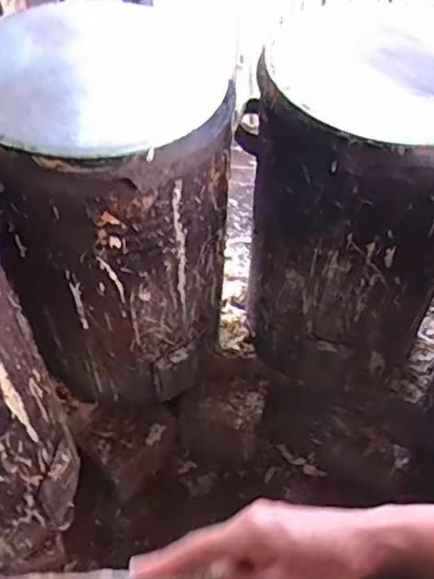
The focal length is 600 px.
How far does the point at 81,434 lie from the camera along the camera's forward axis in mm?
1260

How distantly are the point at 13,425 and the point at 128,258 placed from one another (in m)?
0.285

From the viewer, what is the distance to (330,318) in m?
1.107

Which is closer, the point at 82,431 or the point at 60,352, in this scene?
the point at 60,352

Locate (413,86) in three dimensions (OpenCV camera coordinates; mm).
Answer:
(344, -352, 1074)

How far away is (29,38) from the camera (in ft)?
2.995

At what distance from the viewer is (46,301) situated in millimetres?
1016

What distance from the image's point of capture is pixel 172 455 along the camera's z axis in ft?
4.343

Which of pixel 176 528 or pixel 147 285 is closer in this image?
pixel 147 285

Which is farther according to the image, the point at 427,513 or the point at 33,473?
the point at 33,473

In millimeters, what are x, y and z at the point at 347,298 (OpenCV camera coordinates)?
(232, 17, 1057)

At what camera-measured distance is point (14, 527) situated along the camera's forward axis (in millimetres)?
944

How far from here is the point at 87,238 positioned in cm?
86.2

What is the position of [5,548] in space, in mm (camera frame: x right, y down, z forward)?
(-348, 427, 970)

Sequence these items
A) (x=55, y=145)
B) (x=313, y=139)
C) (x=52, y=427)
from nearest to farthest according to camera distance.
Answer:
(x=55, y=145), (x=313, y=139), (x=52, y=427)

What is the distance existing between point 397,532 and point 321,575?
2.11 inches

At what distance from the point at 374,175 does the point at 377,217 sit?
0.090 m

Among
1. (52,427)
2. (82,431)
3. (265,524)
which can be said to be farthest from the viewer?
(82,431)

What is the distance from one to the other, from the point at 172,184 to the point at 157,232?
87mm

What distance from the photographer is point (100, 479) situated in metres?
1.292

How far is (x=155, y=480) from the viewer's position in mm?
1323

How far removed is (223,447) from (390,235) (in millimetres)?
666

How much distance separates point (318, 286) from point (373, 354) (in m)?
0.224
